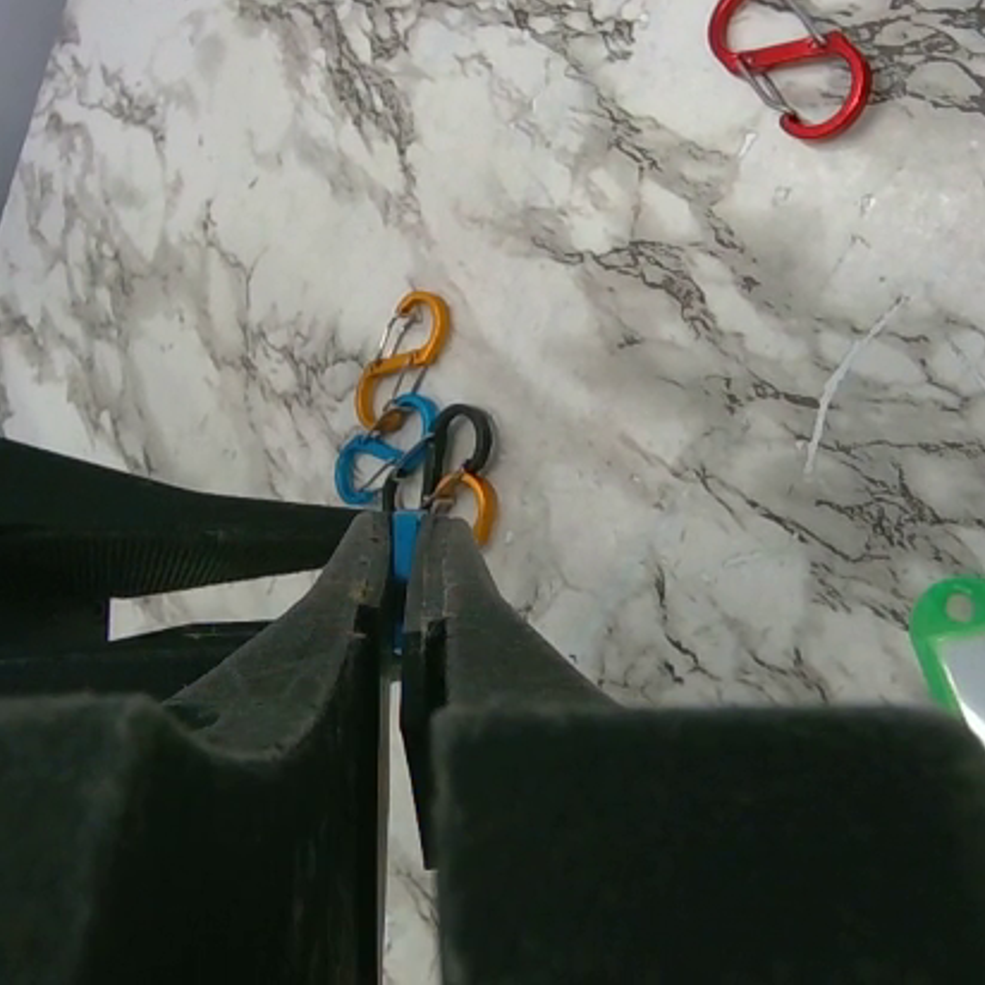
In the camera view, which side of the red clip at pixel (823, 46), right or left, faces toward the gripper? Answer: Left.
Looking through the camera, which side of the green-tagged key at pixel (983, 661) does the red clip not sit on, right or left? Answer: Right.
Would swinging the camera left bring the green-tagged key at pixel (983, 661) closer to the middle of the image? Answer: No.
